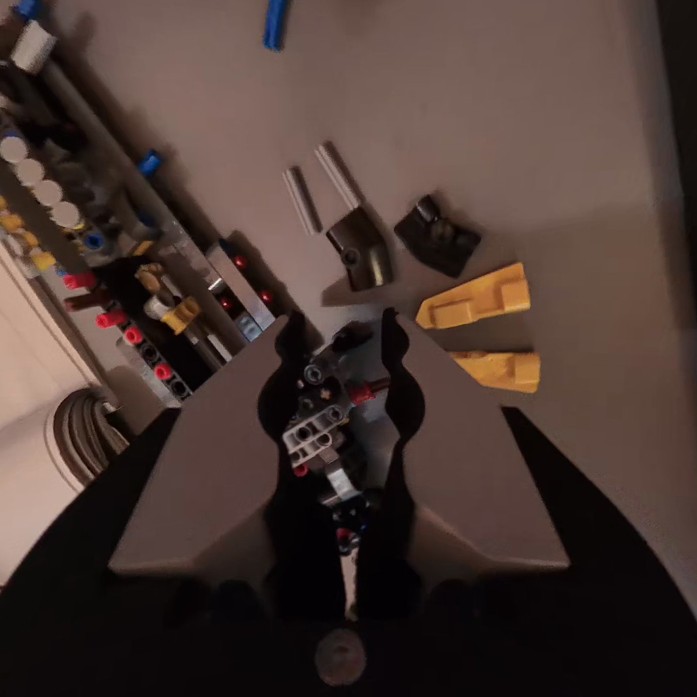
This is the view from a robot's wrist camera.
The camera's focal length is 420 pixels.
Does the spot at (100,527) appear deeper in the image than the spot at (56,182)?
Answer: nope
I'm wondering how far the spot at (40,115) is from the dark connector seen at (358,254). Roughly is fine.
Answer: 12 cm
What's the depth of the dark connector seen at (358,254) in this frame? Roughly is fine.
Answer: 15 cm
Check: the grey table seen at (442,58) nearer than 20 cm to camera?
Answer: yep
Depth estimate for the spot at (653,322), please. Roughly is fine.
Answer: 14 cm
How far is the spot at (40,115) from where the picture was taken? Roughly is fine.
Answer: 15 cm
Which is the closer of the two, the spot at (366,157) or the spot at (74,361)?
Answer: the spot at (366,157)
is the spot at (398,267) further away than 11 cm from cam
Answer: yep
